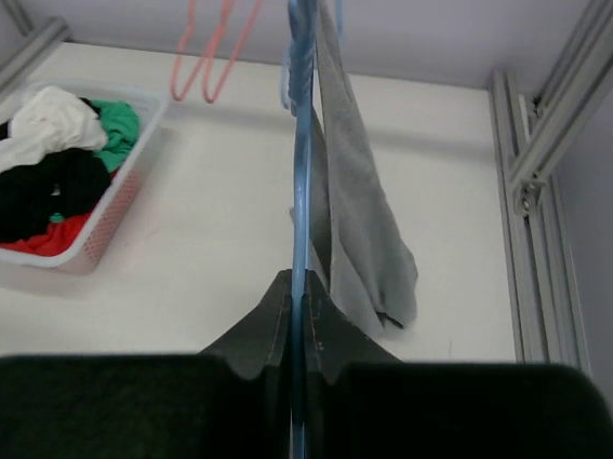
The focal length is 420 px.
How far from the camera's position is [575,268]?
24.80 inches

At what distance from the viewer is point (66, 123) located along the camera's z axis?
595 mm

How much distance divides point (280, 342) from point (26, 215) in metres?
0.61

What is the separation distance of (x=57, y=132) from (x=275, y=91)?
0.43 metres

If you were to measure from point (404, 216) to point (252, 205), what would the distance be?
0.817ft

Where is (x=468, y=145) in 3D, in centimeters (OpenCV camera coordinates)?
(29.6, -15.4, 77.1)

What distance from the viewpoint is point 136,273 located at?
0.63 metres

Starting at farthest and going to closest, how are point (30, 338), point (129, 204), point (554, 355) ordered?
point (129, 204), point (30, 338), point (554, 355)

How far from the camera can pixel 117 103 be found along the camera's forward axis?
0.70 meters

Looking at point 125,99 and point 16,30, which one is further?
point 16,30

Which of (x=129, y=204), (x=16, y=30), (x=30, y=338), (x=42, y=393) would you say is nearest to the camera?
(x=42, y=393)

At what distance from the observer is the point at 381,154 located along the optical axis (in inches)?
29.91

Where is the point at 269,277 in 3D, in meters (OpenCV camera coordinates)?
(-0.054, 0.070, 0.623)

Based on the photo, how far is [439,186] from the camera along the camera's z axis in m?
0.72

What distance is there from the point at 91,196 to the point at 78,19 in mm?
635

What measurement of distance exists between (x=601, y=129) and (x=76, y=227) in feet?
2.55

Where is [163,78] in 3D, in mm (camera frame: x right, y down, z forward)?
(-307, -325, 895)

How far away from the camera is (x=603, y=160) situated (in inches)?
24.10

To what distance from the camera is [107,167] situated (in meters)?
0.59

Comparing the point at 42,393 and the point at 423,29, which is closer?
the point at 42,393

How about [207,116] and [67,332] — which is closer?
[67,332]

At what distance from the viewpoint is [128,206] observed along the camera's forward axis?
2.239 feet

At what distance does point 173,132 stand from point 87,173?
0.25 metres
